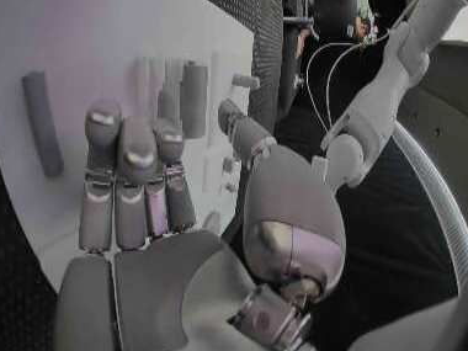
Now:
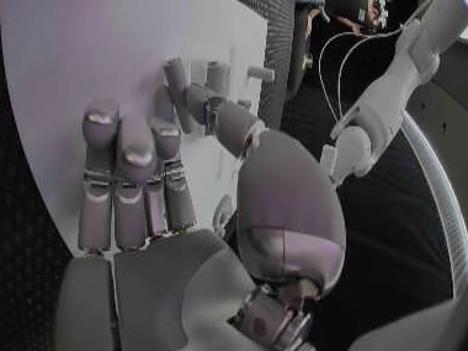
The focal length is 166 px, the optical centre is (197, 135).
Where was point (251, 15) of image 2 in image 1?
[239, 26]
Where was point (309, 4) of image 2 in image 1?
[299, 23]
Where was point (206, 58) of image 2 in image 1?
[190, 61]
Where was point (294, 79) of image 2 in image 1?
[286, 98]
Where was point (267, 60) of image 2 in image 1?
[256, 74]
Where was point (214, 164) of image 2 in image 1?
[201, 173]
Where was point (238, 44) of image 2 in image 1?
[224, 53]
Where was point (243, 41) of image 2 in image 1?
[229, 50]
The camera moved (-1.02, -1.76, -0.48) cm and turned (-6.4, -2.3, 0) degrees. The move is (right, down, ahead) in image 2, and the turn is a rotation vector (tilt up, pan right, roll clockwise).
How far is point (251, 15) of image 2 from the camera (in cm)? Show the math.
In image 1: (239, 26)
Lens distortion: too large to triangulate
Depth ≈ 24.2 cm
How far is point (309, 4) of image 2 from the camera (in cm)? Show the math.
In image 1: (299, 23)
Lens distortion: too large to triangulate
Depth ≈ 86.7 cm
